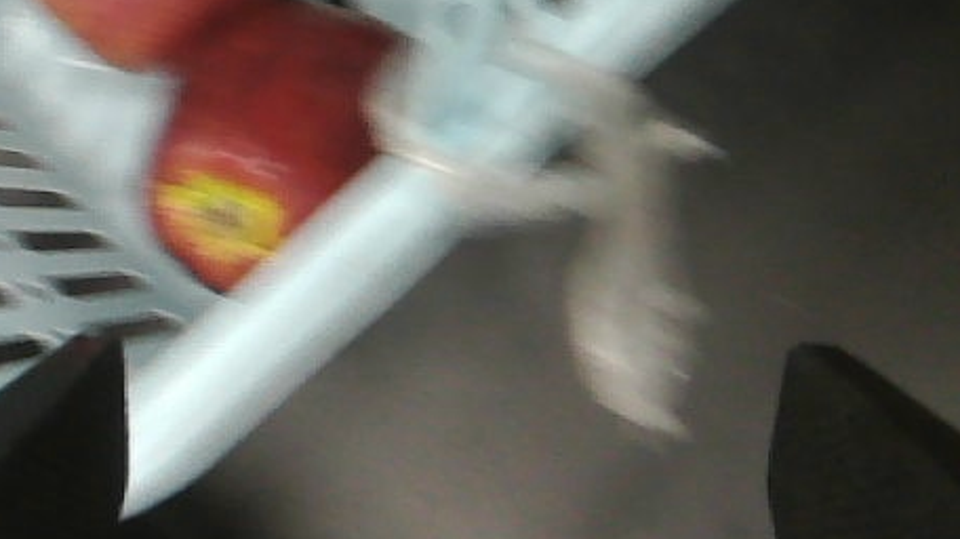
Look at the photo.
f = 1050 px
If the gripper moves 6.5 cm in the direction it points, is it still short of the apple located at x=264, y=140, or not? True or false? True.
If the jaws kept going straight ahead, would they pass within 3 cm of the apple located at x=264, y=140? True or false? False.
